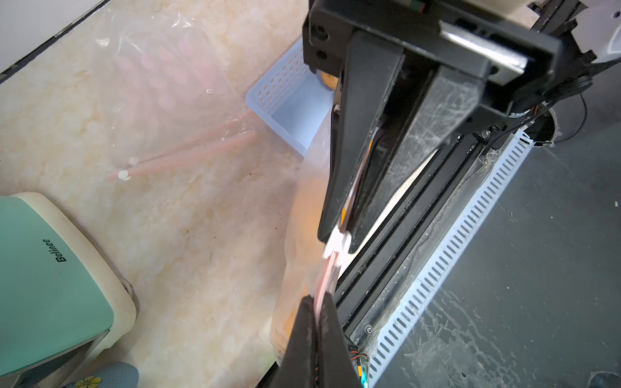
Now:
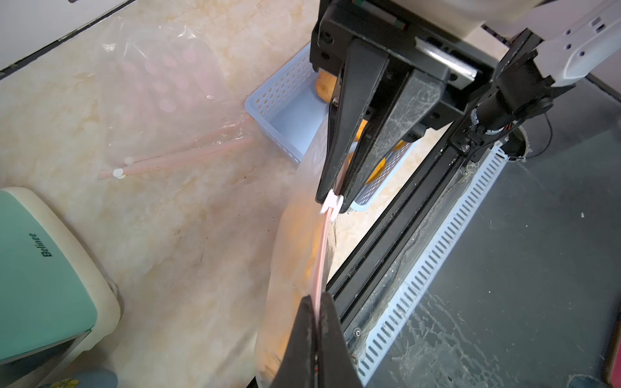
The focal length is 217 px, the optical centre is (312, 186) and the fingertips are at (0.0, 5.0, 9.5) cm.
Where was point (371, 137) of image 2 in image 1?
[385, 154]
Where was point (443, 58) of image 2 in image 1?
[479, 45]
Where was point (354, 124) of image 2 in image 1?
[361, 145]
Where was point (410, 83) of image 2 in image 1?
[435, 86]
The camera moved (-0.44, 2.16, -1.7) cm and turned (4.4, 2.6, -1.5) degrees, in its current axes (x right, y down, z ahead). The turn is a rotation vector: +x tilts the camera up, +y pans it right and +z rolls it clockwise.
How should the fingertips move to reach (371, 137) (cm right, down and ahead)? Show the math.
Match in image 1: (385, 154)
Lens distortion: small
Without the rotation = (385, 154) rotated by (-4.4, -2.6, 1.5) degrees = (374, 173)
Shift in y = 173 − 137 = 36 px
Pixels from centre = 173 − 186 = -13 px
Depth = (focal length × move down − pixels from centre × move ahead) ÷ shift = (217 × 2.16 − (-13) × (-1.7)) ÷ 36 = (468.72 − 22.1) ÷ 36 = 446.62 ÷ 36 = 12.4 cm
Right of the camera ≈ 3.3 cm
Down from the camera ≈ -2.6 cm
Offset = (right, down, depth) − fingertips = (3.3, -2.6, 12.4) − (0.0, 5.0, 9.5) = (3.3, -7.6, 2.9) cm
Between the fingers? no
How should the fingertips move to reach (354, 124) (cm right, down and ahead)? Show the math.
Match in image 1: (361, 145)
Lens distortion: small
Without the rotation = (361, 145) rotated by (-4.4, -2.6, 1.5) degrees = (351, 163)
Shift in y = 163 − 124 = 39 px
Pixels from centre = 163 − 186 = -23 px
Depth = (focal length × move down − pixels from centre × move ahead) ÷ shift = (217 × 2.16 − (-23) × (-1.7)) ÷ 39 = (468.72 − 39.1) ÷ 39 = 429.62 ÷ 39 = 11.0 cm
Right of the camera ≈ 2.1 cm
Down from the camera ≈ -2.9 cm
Offset = (right, down, depth) − fingertips = (2.1, -2.9, 11.0) − (0.0, 5.0, 9.5) = (2.1, -7.9, 1.5) cm
Between the fingers? no
